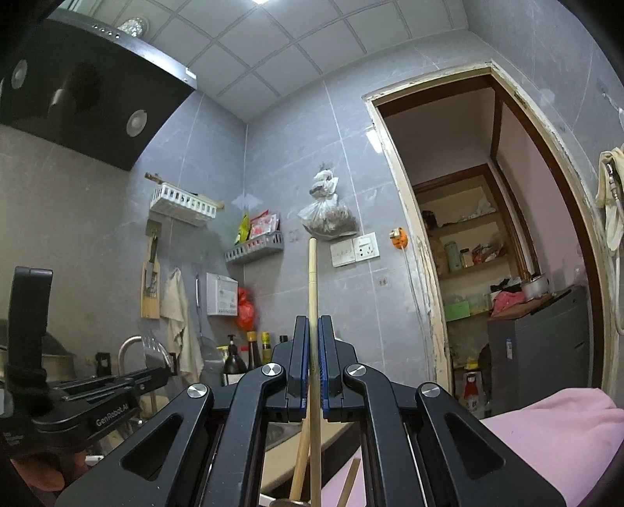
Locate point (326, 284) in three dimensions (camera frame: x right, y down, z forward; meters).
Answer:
(0.060, 0.088, 0.859)

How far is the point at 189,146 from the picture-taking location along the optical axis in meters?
0.95

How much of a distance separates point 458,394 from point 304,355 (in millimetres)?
1896

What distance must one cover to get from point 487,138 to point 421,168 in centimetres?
72.8

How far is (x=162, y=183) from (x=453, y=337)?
2138 millimetres

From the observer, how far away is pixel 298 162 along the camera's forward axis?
1060 millimetres

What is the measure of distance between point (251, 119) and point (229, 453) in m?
1.71

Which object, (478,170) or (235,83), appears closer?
(235,83)

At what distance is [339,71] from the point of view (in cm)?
106.8

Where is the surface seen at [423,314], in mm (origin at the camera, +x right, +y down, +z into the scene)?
(350, 168, 666)

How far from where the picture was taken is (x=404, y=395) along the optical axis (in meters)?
0.07

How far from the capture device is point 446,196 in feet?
6.28

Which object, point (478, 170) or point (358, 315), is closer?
point (358, 315)

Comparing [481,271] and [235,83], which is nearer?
[235,83]

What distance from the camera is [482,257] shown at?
161.8 centimetres

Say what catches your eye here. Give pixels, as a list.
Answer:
- fork tines (152, 344)

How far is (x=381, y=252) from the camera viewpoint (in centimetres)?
77.7

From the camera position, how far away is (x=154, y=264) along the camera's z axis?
0.70 metres
